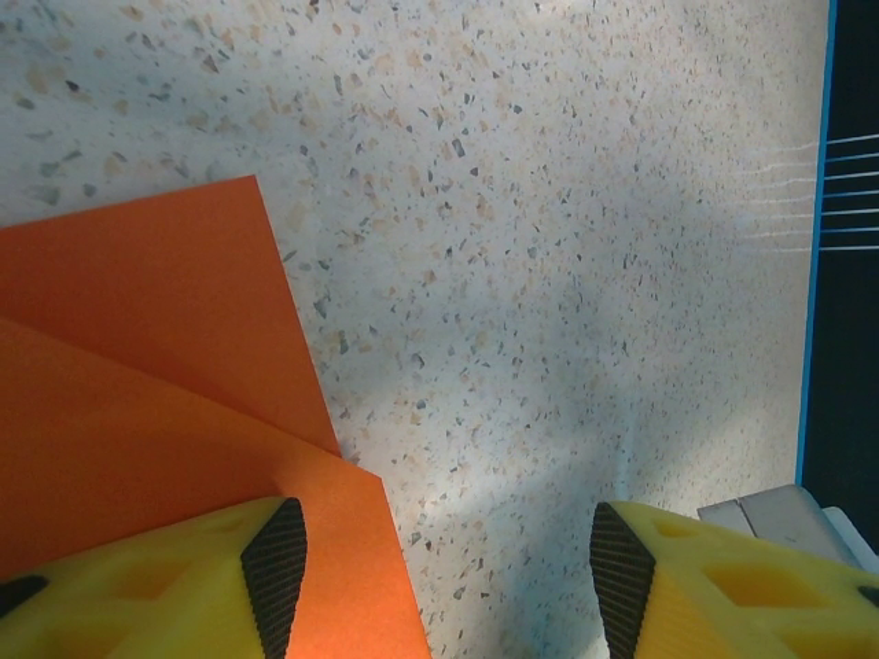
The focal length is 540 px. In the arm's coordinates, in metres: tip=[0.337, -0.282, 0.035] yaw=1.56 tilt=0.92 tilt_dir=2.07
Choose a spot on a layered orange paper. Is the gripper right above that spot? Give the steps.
Layered orange paper: at (162, 401)
Going straight down, the gripper lands at: (366, 494)
Gap right in the image ≈ -0.038 m
Gap up in the image ≈ 0.026 m
Image right, in the arm's axes = (cos(yaw), sin(yaw)) = (cos(1.56), sin(1.56)) = (0.011, 1.000)
Image up, in the arm's axes = (-sin(yaw), cos(yaw)) = (-1.000, 0.011)
Move = gap right * image right + gap up * image up = -0.038 * (0.011, 1.000) + 0.026 * (-1.000, 0.011) = (-0.026, -0.038) m
Goal = tip + move = (0.337, -0.282) + (-0.026, -0.038) = (0.311, -0.320) m
Distance to move = sqrt((-0.026)^2 + (-0.038)^2) = 0.046 m
Lined up (within 0.02 m)? 0.046 >= 0.02, so no
